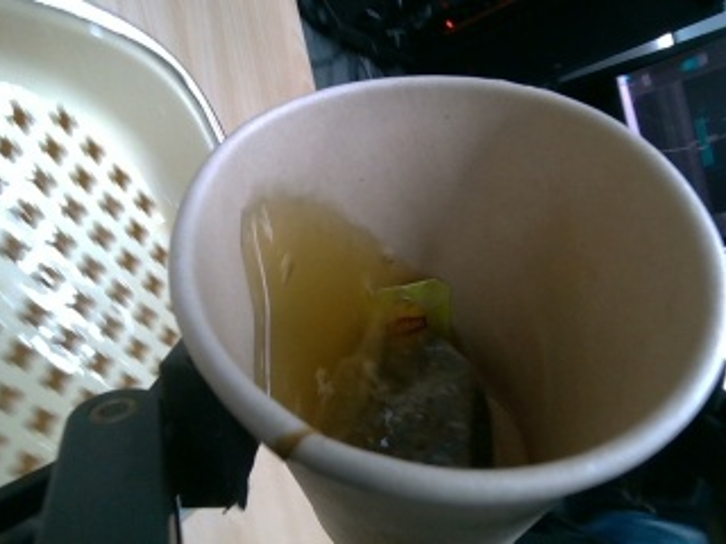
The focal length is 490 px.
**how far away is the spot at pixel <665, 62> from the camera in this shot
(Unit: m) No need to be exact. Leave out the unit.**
1.5

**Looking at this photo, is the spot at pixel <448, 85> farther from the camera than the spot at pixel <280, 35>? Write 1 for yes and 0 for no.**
0

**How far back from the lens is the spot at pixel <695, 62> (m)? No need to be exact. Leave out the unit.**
1.5

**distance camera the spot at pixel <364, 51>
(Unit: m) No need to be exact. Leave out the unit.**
1.9

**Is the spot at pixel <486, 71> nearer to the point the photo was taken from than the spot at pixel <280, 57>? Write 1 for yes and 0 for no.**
0

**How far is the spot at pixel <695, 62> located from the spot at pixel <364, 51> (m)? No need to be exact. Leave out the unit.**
1.1

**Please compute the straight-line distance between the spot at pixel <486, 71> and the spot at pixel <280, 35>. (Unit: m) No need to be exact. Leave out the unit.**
1.4

